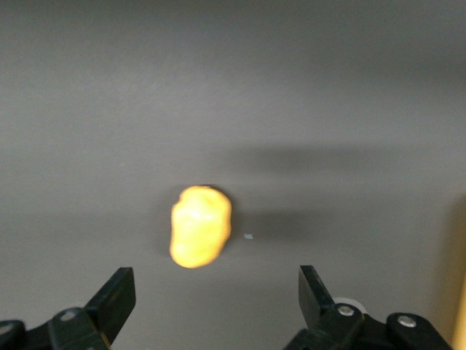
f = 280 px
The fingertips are 18.1cm off the table.
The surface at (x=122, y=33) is 0.0cm above the table.
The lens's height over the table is 32.8cm.
